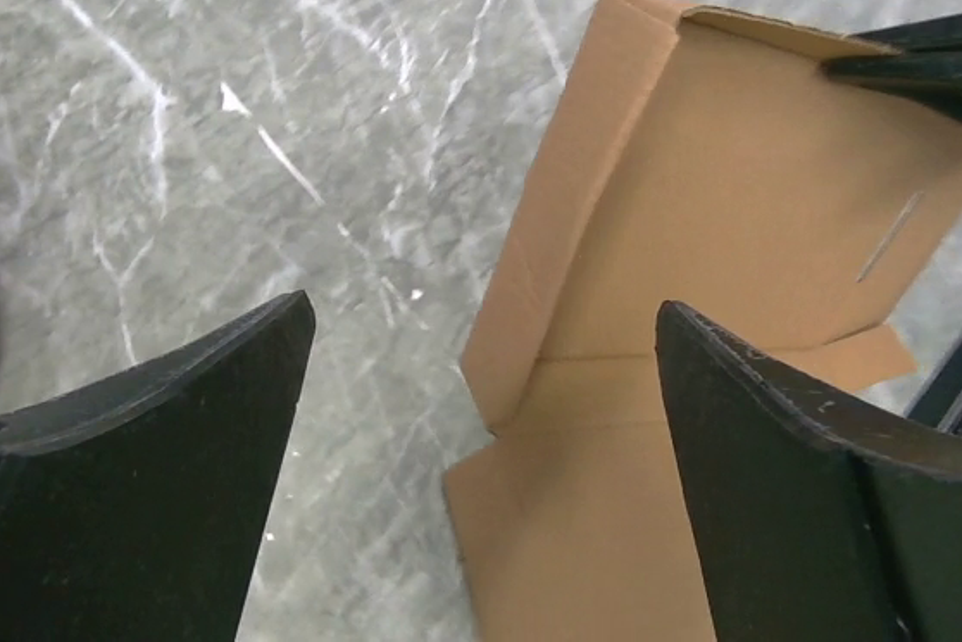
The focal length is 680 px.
Q1. Compute the lateral displacement of the paper box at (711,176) from the center of the fingertips. Give it in millimeters.
A1. 76 mm to the right

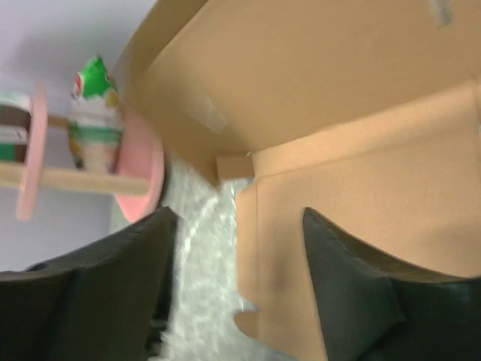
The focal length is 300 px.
Q2. Compute the lateral displacement of the box at (353,125) from the center of the fingertips. Give it in millimeters.
A2. 91 mm to the right

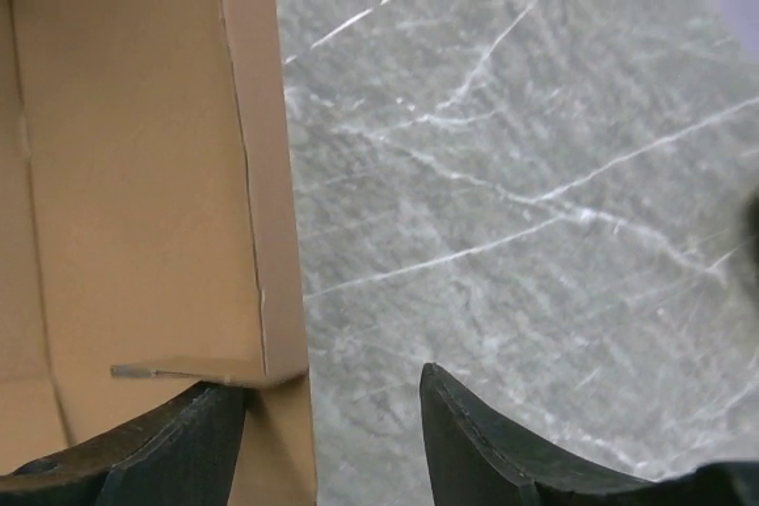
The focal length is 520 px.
Q3. Compute the lateral displacement of the paper box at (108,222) from the center of the fingertips. Give it in millimeters.
A3. 81 mm to the left

